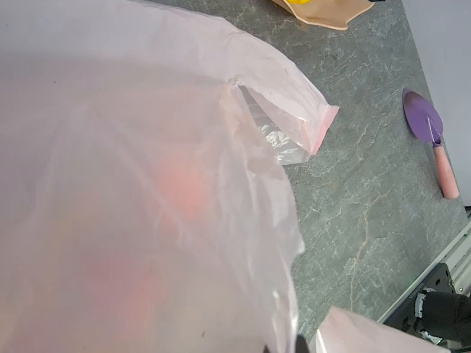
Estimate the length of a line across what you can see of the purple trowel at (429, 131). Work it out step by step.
Actual span ≈ 20.3 cm
Edges: (407, 88), (458, 188)
Span in the image = √((458 − 407)² + (188 − 88)²) = 112 px
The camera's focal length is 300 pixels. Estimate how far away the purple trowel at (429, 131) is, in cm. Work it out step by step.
Depth = focal length × actual span ÷ span in the image = 300 × 20.3 ÷ 112 = 54.4 cm
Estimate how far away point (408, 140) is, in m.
0.544
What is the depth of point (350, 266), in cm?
41.2
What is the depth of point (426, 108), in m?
0.567
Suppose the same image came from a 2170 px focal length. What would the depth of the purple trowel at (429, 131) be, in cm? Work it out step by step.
Depth = focal length × actual span ÷ span in the image = 2170 × 20.3 ÷ 112 = 393.3 cm
